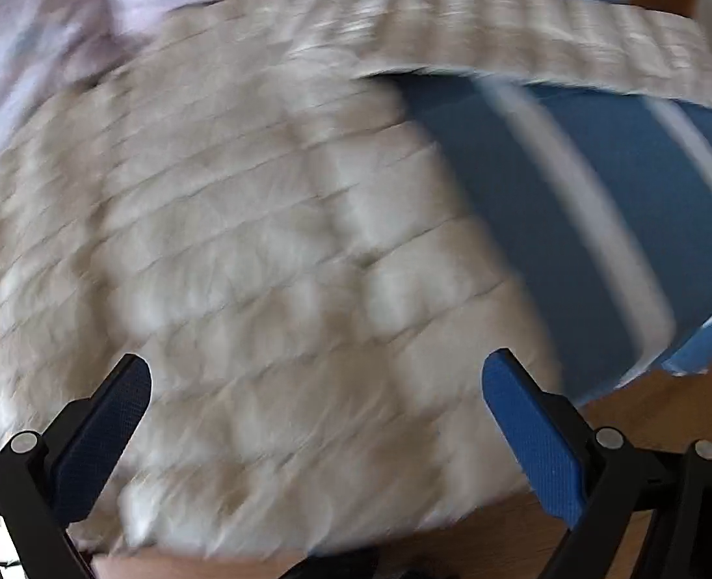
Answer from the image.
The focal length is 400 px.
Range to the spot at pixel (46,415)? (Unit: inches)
6.9 inches

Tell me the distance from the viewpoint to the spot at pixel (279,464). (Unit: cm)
13.9 centimeters

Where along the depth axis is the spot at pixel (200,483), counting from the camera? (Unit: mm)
143 millimeters

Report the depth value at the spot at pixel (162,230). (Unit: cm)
20.1 centimeters

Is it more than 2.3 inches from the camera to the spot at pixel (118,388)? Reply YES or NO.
YES

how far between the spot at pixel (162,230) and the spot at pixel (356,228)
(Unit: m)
0.110 meters

